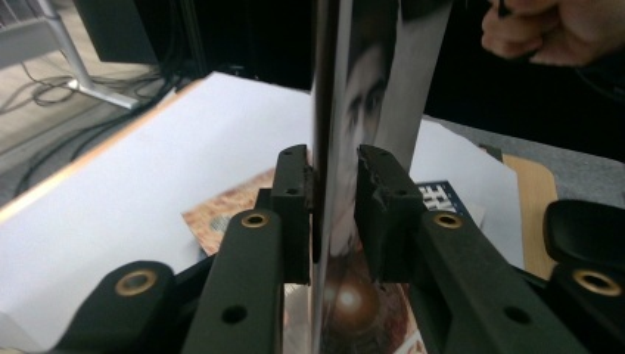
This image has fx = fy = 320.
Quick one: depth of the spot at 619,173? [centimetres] Maybe 141.2 cm.
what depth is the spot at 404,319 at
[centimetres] The depth is 23.4 cm.
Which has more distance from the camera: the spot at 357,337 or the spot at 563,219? The spot at 563,219 is more distant.
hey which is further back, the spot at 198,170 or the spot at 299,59 Looks like the spot at 299,59.
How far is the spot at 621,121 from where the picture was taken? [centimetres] I'd estimate 110.3 cm.
